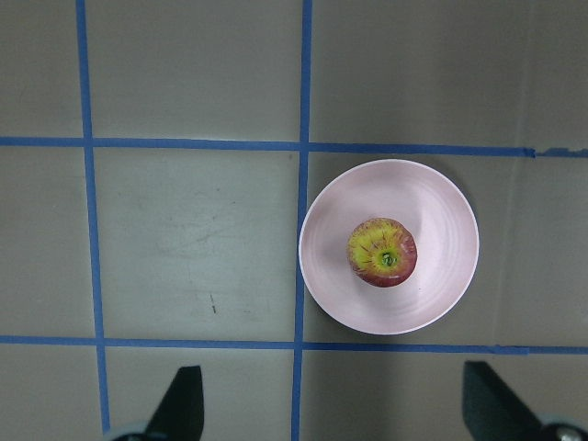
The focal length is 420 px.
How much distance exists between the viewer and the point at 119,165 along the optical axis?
480 millimetres

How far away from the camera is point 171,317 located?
513 millimetres

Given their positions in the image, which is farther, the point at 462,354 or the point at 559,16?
the point at 462,354

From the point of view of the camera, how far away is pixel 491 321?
515 mm

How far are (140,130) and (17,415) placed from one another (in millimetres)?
399

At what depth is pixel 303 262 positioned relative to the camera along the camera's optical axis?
47.6 centimetres

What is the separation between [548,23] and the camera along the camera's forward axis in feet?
1.483

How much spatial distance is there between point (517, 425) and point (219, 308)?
1.417ft

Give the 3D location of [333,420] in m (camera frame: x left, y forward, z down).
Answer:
(-0.046, 0.540, 0.255)

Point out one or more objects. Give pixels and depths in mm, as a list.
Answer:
- apple [381, 252]: 425 mm

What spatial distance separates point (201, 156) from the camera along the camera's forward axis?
0.478 meters

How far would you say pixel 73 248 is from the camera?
0.497m

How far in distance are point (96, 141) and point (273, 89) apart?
0.206 meters

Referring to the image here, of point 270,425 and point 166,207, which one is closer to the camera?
point 166,207

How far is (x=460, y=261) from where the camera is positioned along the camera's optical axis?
0.484 meters

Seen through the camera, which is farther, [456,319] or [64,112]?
[456,319]

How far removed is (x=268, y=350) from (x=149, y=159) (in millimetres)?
267

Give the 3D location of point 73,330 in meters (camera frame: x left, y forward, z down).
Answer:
(0.273, 0.516, 0.135)
